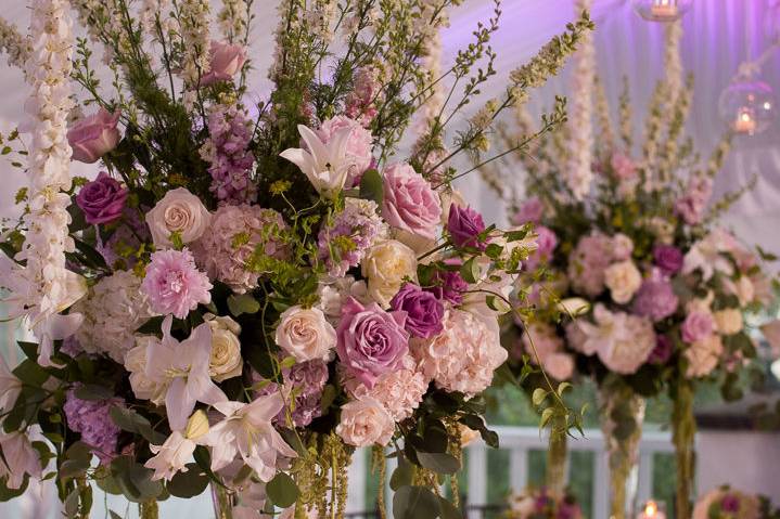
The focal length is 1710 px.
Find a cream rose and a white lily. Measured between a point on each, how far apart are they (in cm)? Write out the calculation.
Cream rose: pixel (224, 348), depth: about 177.8 cm
White lily: pixel (183, 372), depth: about 175.3 cm
Difference in the image plane: about 4.5 cm
Depth difference = 177.8 - 175.3 = 2.5 cm
Total distance = sqrt(difference in the image plane^2 + depth difference^2) = sqrt(4.5^2 + 2.5^2) = 5.1 cm
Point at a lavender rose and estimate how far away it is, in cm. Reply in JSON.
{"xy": [371, 340], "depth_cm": 180.5}
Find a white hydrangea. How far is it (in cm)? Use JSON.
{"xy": [113, 315], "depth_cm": 181.7}
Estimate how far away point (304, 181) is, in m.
1.895
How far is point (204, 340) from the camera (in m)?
1.734
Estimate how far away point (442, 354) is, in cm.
188.5
